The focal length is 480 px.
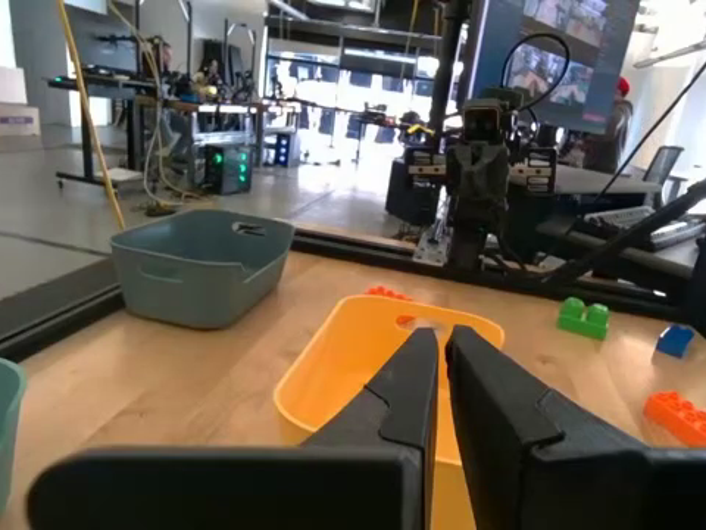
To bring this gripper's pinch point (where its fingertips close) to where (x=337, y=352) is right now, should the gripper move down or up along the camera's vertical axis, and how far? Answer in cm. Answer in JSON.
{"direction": "down", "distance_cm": 5.4}

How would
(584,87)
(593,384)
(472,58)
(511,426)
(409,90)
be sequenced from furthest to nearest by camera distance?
1. (409,90)
2. (584,87)
3. (472,58)
4. (593,384)
5. (511,426)

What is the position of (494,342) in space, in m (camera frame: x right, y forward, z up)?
(0.125, 0.407, -0.068)

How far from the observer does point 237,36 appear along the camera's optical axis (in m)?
4.965

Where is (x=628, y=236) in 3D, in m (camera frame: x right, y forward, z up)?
(0.413, 0.676, 0.043)

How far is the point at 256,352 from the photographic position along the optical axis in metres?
0.479

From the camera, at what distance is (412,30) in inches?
180.12

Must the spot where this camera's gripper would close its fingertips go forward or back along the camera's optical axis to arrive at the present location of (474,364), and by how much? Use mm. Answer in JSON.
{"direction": "back", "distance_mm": 26}

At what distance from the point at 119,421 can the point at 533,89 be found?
1.151 m

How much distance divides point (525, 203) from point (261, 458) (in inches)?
40.31

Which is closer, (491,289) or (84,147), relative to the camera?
(491,289)

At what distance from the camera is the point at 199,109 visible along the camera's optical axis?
4.391 metres

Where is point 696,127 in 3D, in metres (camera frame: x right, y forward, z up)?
(2.905, 3.756, 1.168)

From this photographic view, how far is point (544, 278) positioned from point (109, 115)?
5057 mm

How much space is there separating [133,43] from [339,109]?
1.919m

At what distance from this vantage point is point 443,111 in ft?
3.913

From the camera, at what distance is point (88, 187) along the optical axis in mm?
4332

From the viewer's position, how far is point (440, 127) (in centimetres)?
120.3

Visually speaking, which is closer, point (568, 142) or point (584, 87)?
point (584, 87)

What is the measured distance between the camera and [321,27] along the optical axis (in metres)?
4.874

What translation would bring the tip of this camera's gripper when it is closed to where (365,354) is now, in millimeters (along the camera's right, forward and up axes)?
(-8, 334, -62)

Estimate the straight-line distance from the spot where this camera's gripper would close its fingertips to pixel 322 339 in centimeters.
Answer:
26.8

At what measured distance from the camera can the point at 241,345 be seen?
0.488 metres

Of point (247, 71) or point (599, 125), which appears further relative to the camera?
point (247, 71)

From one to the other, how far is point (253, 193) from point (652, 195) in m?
3.849

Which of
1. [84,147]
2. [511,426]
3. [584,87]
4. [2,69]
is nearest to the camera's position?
[511,426]

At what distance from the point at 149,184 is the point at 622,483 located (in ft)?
15.463
